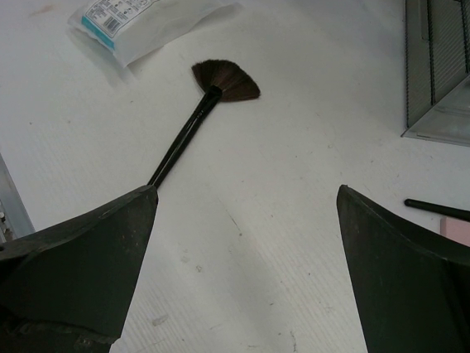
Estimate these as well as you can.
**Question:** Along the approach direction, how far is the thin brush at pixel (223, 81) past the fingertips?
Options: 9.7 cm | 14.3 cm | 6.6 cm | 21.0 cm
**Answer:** 21.0 cm

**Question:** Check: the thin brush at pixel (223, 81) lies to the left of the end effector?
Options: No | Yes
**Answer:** Yes

